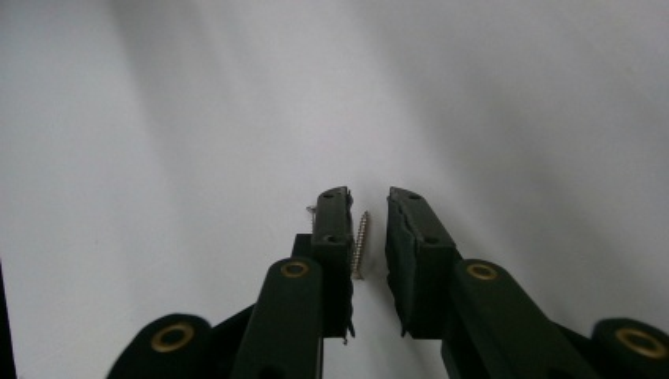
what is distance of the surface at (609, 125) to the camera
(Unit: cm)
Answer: 11.8
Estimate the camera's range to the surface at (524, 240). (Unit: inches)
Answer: 4.4
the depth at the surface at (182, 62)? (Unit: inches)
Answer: 6.3
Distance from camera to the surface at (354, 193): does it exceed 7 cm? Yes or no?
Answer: Yes.
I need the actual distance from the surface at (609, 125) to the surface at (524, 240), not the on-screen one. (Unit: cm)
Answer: 5.1
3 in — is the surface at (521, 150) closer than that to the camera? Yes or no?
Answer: No.
